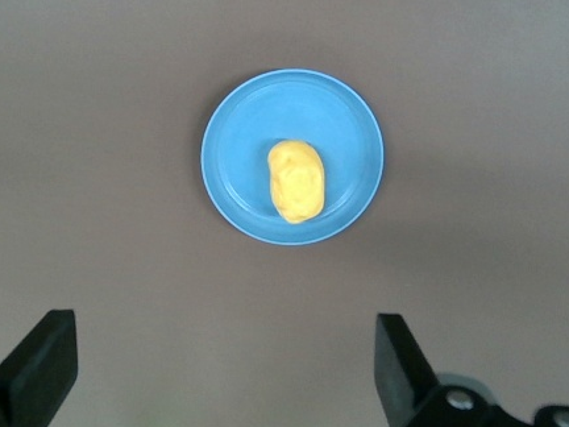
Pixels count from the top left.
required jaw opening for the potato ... 2 inches.
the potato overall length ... 3 inches.
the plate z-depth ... 22 inches.
